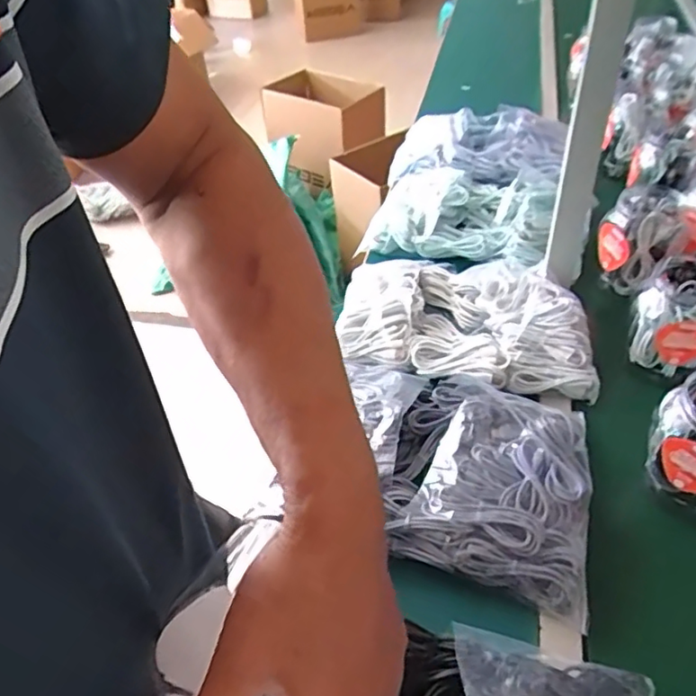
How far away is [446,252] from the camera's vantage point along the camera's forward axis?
1.00 m

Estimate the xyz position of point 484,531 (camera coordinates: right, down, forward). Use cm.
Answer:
(13.6, 18.3, 59.1)

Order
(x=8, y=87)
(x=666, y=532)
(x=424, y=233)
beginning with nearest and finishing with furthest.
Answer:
(x=8, y=87)
(x=666, y=532)
(x=424, y=233)

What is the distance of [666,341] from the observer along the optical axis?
0.73 m

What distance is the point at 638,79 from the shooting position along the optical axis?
113.9 centimetres

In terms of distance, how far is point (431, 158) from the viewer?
1.19 metres

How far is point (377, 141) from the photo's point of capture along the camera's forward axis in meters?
2.13

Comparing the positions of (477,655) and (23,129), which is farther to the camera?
(477,655)

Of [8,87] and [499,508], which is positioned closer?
[8,87]

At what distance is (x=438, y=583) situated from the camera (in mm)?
617

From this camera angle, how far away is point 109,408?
255 mm

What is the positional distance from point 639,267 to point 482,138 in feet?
1.86

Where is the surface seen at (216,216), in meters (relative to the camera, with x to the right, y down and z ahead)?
(-0.074, -0.074, 0.333)

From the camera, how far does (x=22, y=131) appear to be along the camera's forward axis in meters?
0.21

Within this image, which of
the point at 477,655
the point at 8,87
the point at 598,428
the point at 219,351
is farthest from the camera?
the point at 598,428

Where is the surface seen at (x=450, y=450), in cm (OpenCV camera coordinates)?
(11.0, 11.1, 64.2)

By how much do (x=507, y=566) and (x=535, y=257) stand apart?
509 mm

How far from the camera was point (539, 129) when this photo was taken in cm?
121.6

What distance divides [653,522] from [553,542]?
0.18 meters

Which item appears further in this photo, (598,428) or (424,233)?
(424,233)

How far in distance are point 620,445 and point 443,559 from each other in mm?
290

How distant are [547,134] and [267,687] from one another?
1.19 meters

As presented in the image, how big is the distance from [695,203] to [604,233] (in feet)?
0.47
